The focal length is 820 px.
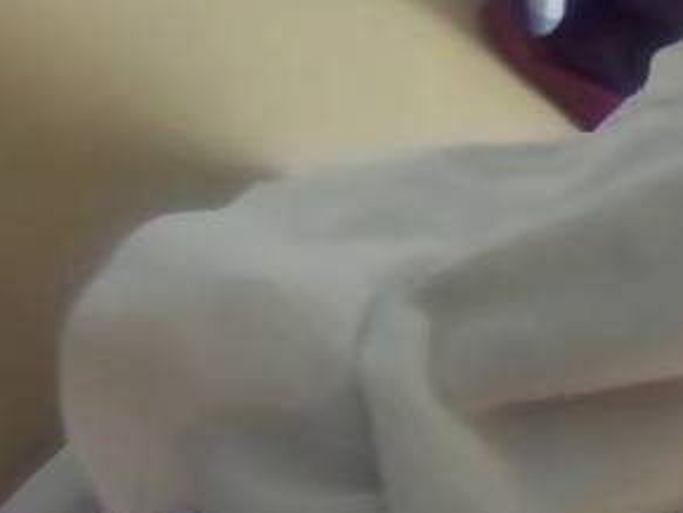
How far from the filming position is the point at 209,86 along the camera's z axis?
32.3 centimetres

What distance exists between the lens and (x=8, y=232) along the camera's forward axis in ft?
0.817

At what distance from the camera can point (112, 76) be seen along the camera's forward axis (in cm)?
30.4

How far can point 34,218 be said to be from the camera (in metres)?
0.256

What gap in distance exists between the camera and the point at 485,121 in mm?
392

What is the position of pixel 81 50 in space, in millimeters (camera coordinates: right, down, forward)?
(-103, -82, 304)

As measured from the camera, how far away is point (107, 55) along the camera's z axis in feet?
1.012

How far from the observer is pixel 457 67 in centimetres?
40.8

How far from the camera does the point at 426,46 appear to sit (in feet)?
1.335

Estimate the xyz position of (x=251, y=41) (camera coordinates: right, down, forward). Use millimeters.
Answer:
(-40, -95, 349)

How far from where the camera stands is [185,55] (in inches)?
12.89
